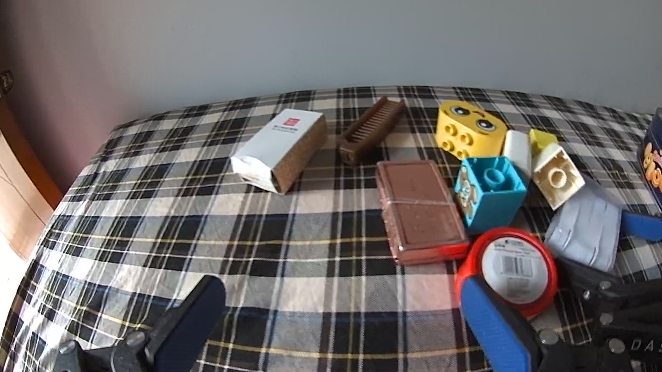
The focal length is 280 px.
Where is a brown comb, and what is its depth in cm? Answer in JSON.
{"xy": [371, 131], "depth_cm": 22.9}
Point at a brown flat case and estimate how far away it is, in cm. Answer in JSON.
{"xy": [419, 209], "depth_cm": 15.9}
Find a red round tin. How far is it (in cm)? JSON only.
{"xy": [511, 269], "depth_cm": 12.1}
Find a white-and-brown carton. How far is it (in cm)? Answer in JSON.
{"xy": [281, 149], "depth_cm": 19.9}
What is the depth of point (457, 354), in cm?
11.6
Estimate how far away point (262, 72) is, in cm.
31.6
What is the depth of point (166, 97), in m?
0.331
